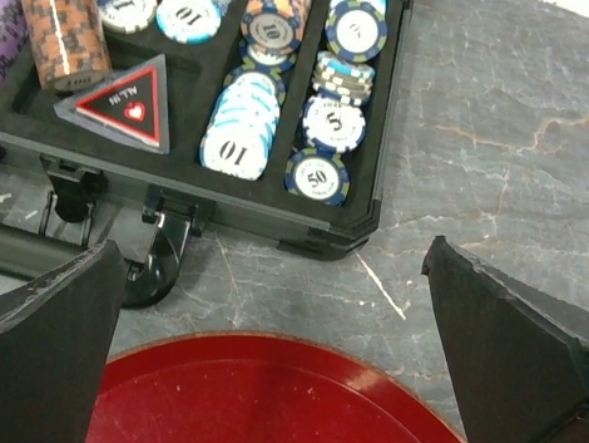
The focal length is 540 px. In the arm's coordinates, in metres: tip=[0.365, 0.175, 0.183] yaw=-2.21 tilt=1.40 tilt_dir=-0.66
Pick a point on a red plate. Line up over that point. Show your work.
Red plate: at (253, 417)
Going straight down, the gripper lands at: (227, 372)
Offset right in the picture ≈ 0.015 m
Offset up in the picture ≈ -0.022 m
Picture right, in the arm's axes = (cos(yaw), sin(yaw)) = (cos(-2.21), sin(-2.21)) = (-0.597, -0.803)
Picture up, in the arm's axes = (-sin(yaw), cos(yaw)) = (0.803, -0.597)
Move = offset right × picture right + offset up × picture up = 0.015 × (-0.597, -0.803) + (-0.022) × (0.803, -0.597) = (-0.027, 0.001) m
Target = tip + move = (0.365, 0.175) + (-0.027, 0.001) = (0.338, 0.176) m
Length of the move = √((-0.027)² + 0.001²) = 0.027 m
Lined up already (within 0.02 m)? 0.027 ≥ 0.02, so no
